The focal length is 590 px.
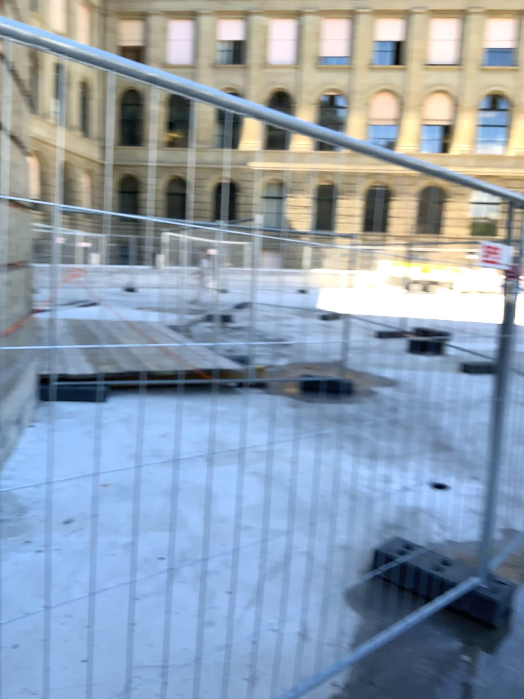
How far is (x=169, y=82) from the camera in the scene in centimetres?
134

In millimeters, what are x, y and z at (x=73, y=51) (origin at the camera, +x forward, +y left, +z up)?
(1151, 371, 578)

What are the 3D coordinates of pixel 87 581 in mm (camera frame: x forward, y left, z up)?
(2861, 855, -1139)

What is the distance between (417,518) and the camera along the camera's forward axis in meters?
3.73

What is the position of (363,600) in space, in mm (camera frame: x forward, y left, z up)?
(2887, -490, -1243)

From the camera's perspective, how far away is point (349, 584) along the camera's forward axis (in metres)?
3.01

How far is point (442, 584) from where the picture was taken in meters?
2.96

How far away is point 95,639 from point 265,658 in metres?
0.71

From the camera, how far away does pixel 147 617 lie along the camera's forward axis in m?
2.62

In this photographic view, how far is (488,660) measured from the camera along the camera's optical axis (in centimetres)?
251

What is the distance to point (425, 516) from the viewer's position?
3.77m

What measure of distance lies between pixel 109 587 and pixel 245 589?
66cm

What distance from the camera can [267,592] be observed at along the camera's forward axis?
9.42 feet

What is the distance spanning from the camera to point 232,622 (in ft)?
8.64
